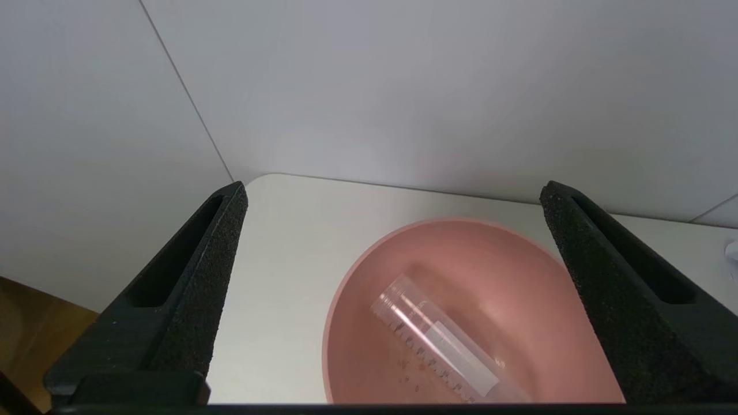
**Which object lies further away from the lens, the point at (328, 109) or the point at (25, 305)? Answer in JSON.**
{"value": "point at (25, 305)"}

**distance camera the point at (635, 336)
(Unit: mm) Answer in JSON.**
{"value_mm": 77}

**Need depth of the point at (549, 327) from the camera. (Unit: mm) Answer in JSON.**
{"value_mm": 221}

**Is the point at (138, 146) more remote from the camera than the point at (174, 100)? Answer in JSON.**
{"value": true}

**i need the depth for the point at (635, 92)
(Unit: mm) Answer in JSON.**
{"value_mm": 207}

